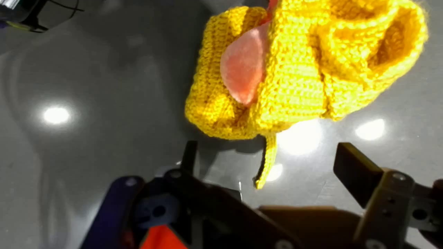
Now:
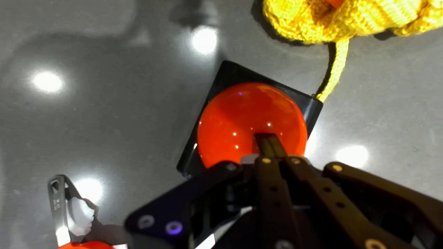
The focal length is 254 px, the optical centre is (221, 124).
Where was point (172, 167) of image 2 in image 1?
out of view
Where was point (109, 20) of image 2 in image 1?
[53, 143]
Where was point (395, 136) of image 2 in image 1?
[340, 204]
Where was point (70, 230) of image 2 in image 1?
out of view
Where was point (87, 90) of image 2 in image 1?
[47, 210]
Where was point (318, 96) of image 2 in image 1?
[257, 181]
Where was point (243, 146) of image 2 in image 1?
out of view
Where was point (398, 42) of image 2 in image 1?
hidden
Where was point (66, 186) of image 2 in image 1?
out of view
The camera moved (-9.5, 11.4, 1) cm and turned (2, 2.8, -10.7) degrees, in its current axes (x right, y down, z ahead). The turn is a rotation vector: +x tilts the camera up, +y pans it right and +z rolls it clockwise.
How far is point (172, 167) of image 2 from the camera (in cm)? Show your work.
Match in image 1: out of view, so can't triangulate
Estimated depth ≈ 29.7 cm
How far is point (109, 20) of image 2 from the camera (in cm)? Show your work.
Match in image 1: (53, 143)
Lens distortion: small
Without the rotation = (53, 143) rotated by (-2, -2.8, 10.7) degrees = (33, 119)
Disparity in y = 119 - 20 = 99 px
Pixels from centre = 119 - 124 = -5 px
Depth = (focal length * move down - pixels from centre * move ahead) / disparity = (254 * 11.4 - (-5) * 1) / 99 = (2895.6 - (-5)) / 99 = 2900.6 / 99 = 29.3 cm
